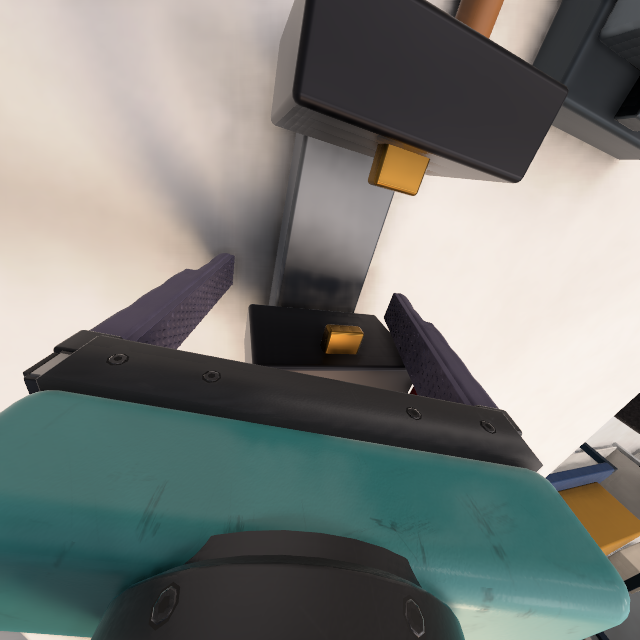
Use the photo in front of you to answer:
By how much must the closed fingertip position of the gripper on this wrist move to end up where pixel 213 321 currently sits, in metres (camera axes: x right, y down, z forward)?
(-0.089, 0.027, 0.023)

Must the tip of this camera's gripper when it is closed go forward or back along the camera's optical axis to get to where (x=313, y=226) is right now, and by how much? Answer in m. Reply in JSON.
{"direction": "back", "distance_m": 0.029}

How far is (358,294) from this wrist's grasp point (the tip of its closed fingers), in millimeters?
39

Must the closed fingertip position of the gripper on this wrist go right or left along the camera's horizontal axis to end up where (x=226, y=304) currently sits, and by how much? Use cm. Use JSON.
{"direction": "left", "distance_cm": 7.6}

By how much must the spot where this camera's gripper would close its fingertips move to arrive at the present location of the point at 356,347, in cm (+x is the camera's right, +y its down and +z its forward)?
(2.8, 4.3, -4.2)

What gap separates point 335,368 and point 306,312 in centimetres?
6.4

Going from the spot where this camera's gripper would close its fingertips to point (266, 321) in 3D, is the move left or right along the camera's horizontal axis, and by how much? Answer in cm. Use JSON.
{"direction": "left", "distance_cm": 3.1}

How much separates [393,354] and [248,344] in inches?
3.84

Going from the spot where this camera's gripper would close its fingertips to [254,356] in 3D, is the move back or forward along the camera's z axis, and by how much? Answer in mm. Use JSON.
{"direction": "back", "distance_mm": 64}

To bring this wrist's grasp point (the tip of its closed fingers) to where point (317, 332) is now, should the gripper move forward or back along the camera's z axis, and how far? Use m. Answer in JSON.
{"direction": "back", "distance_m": 0.027}

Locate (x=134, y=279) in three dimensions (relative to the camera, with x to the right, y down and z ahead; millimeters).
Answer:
(-140, -31, 195)

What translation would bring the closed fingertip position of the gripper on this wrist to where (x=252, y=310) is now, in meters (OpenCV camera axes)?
(-0.043, 0.019, -0.022)

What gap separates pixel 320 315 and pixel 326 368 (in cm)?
6.2

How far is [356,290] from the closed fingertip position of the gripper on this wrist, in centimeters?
3.6

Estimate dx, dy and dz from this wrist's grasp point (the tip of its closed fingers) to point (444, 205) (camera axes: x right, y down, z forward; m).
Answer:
(0.115, -0.076, 0.023)

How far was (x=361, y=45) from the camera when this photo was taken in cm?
8.1

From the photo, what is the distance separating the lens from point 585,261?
0.315 meters

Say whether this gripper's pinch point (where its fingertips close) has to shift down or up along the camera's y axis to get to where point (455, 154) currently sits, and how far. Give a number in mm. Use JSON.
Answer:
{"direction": "up", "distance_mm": 42}

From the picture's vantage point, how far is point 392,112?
0.302 feet

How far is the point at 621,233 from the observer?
0.306m
